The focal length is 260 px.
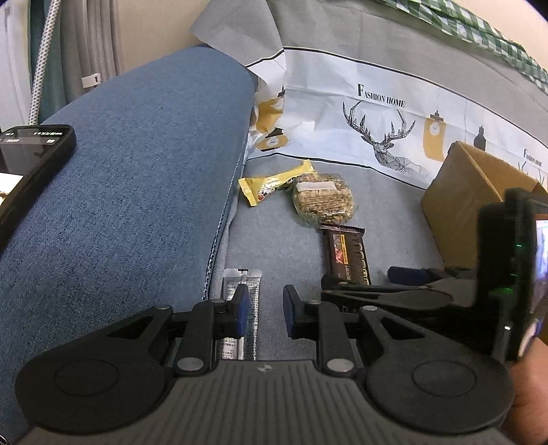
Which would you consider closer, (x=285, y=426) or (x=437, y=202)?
(x=285, y=426)

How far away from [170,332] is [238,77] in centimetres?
35.3

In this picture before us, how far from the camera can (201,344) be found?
0.226ft

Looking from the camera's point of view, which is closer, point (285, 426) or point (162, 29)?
point (285, 426)

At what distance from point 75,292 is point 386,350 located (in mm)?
109

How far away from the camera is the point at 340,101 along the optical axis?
468 millimetres

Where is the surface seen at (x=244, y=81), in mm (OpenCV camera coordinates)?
(-34, -220, 333)

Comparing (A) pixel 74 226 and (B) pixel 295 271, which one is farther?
(B) pixel 295 271

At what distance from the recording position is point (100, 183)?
10.3cm

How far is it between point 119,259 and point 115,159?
0.057 meters

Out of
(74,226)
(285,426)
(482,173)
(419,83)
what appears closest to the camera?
(285,426)

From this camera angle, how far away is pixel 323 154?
0.412m

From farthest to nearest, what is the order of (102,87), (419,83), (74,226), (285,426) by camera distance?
(419,83) > (102,87) > (74,226) > (285,426)

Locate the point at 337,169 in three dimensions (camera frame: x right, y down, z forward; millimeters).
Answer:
(112, -95, 389)

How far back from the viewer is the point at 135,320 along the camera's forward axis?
0.261 ft

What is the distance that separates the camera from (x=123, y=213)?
0.349 ft

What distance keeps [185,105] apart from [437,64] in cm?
58.6

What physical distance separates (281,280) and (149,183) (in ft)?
0.555

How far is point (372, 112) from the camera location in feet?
1.580

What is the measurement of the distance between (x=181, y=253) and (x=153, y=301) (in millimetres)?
39

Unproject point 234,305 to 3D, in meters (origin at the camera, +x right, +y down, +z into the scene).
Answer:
(-0.014, 0.033, 0.105)

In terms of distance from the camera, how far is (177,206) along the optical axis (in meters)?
0.143

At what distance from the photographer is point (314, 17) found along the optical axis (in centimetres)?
37.7
